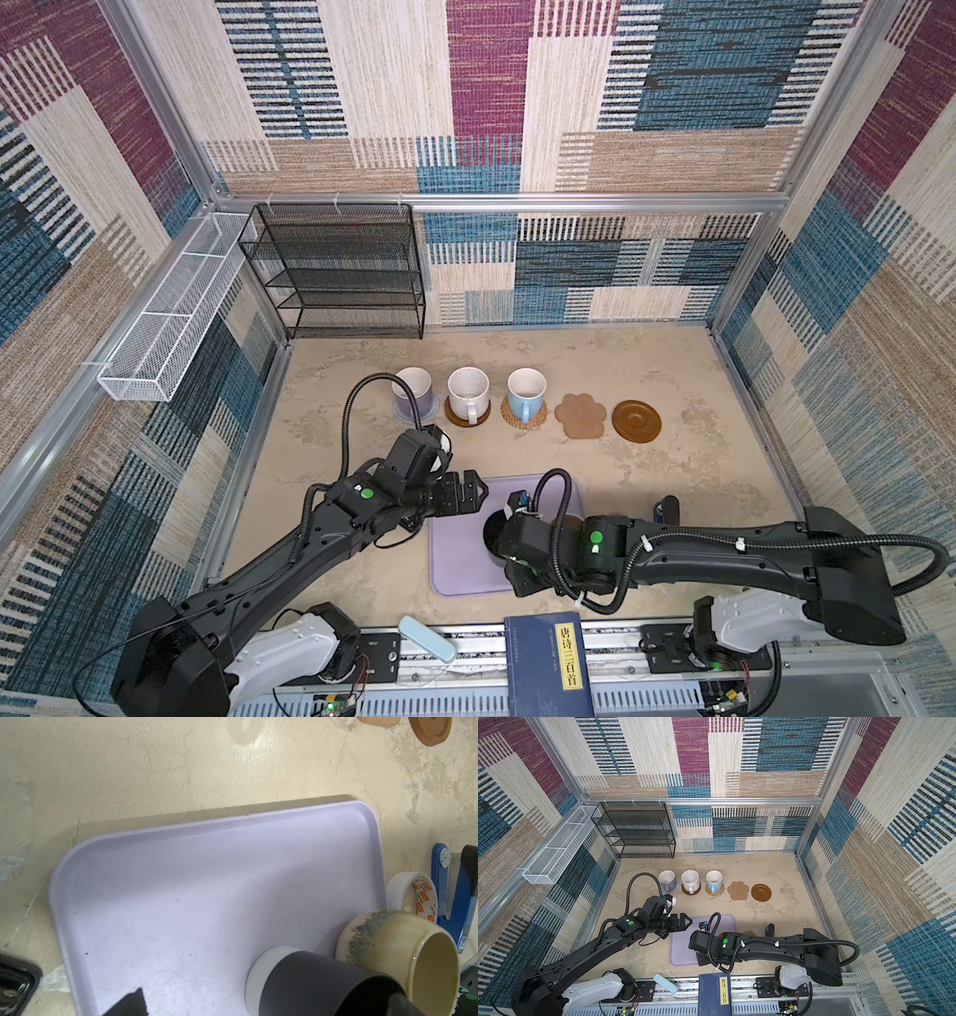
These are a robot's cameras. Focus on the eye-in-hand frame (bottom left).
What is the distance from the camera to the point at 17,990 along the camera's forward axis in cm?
15.5

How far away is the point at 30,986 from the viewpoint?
0.528 feet

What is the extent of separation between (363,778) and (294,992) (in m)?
0.246

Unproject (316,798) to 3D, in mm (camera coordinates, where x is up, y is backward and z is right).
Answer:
(68, -260, 83)

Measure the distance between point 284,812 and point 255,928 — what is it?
0.330ft

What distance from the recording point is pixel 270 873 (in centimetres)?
23.3

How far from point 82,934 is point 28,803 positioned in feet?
0.266

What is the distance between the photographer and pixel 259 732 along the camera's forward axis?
230 mm

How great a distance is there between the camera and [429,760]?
1.159ft

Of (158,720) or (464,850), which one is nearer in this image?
(158,720)

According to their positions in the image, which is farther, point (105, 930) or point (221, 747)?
point (221, 747)

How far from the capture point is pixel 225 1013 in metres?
0.215

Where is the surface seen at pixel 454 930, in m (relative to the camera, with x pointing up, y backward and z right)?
(-0.085, -0.328, 0.309)

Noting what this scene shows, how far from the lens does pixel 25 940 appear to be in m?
0.166

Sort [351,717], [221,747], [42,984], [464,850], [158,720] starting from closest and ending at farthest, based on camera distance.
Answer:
[42,984] → [158,720] → [221,747] → [351,717] → [464,850]

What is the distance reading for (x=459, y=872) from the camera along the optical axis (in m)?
0.326

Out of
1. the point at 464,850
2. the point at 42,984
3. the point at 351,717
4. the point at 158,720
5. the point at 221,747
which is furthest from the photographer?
the point at 464,850

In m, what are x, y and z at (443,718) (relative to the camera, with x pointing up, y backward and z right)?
(0.212, -0.352, 0.313)

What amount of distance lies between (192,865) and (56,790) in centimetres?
9.5

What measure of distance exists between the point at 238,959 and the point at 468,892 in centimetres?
33.2

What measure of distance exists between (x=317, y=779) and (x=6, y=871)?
25.5 centimetres

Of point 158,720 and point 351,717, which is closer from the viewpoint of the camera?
point 158,720

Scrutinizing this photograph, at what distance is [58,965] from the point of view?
0.173 metres
